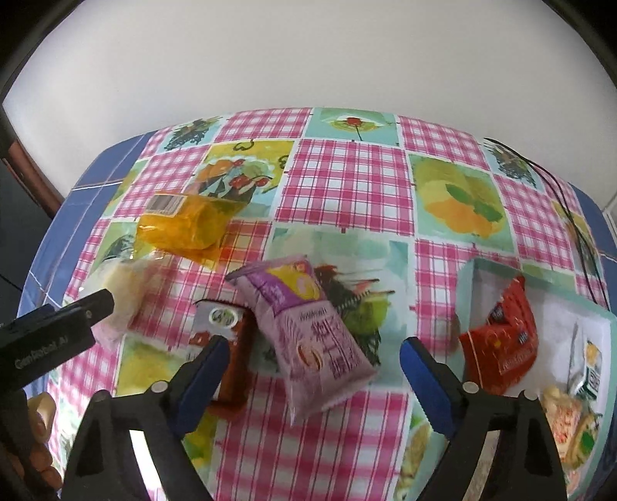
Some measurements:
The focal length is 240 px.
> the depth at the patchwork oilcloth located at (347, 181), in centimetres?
21.5 cm
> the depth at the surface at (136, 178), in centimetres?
26.5 cm
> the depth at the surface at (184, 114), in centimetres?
31.2 cm
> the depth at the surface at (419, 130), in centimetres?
25.1 cm
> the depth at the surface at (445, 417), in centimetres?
6.1 cm
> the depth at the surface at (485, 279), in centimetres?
15.7 cm
